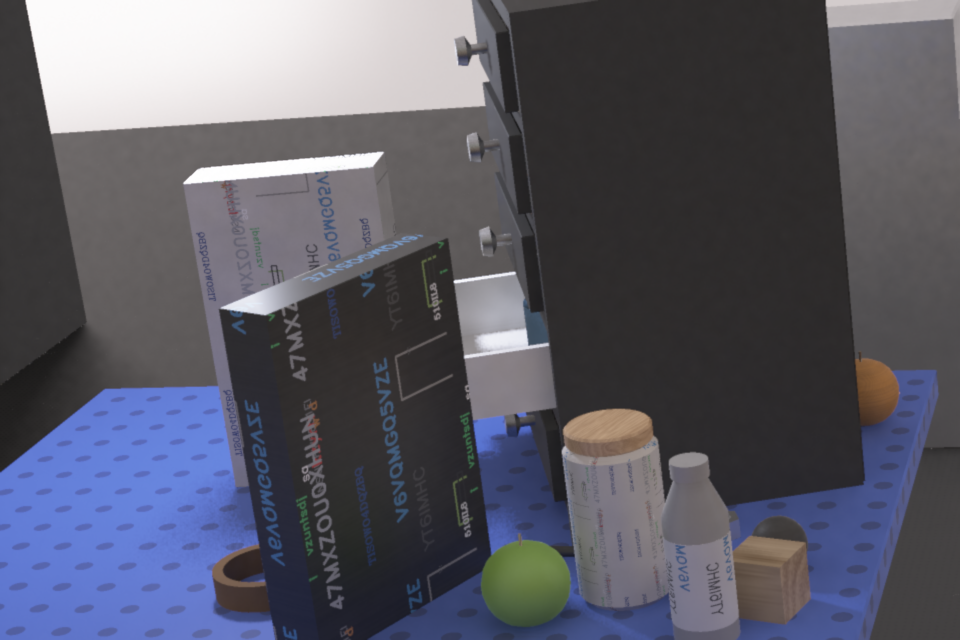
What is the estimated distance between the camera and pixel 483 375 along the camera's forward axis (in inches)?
77.40

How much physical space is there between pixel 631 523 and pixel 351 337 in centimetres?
26.8

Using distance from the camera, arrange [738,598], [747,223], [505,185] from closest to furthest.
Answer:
1. [738,598]
2. [747,223]
3. [505,185]

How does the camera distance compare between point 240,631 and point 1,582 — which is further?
point 1,582

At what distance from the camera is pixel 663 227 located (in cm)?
191.3

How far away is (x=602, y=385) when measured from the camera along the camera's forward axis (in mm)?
1949

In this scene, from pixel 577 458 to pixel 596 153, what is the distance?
0.273 metres

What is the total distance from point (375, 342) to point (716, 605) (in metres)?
0.342

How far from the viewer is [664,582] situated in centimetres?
181.5

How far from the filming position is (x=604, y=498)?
1778mm

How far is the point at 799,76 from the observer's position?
6.185ft

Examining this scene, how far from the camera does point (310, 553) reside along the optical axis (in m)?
1.762

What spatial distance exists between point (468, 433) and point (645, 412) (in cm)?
17.0

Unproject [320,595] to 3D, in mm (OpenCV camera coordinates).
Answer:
(-127, 219, 1776)

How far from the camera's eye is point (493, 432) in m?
2.249

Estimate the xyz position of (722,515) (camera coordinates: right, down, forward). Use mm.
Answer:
(185, 149, 1708)

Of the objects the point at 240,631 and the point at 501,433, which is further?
the point at 501,433
